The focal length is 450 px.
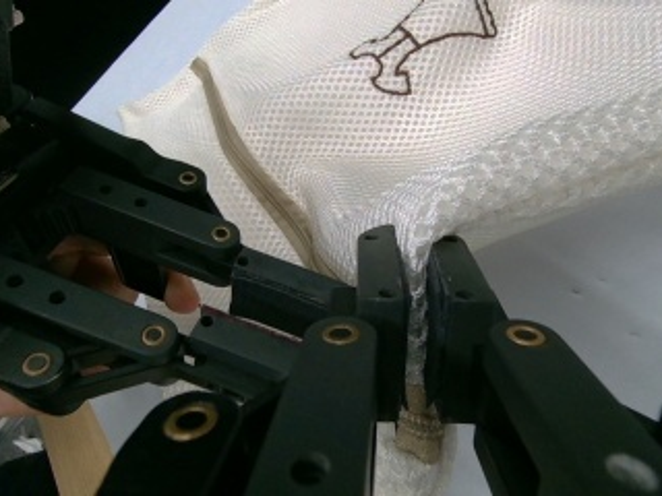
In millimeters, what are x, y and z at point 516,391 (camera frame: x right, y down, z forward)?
(24, 18, 56)

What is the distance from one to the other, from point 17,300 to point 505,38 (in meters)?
0.21

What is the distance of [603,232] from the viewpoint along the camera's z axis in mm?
166

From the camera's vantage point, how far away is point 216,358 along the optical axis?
122 mm

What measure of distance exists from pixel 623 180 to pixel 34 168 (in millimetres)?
170

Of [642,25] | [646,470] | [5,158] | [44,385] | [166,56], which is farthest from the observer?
[166,56]

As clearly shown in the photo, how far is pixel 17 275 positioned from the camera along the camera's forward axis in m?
0.13

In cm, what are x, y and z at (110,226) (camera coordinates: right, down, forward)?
(-7.0, -0.7, 15.0)

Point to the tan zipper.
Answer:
(251,176)

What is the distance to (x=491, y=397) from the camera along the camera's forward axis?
6.7 cm

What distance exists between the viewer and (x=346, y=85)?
0.21 metres

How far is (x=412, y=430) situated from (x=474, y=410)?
0.02 meters

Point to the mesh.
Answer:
(572,114)

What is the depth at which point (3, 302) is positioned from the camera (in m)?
0.12

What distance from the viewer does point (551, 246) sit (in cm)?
17.4

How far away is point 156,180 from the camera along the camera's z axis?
0.453 feet

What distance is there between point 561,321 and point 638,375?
3.0 cm

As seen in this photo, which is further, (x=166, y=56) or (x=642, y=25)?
(x=166, y=56)

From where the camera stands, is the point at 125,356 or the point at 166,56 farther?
the point at 166,56
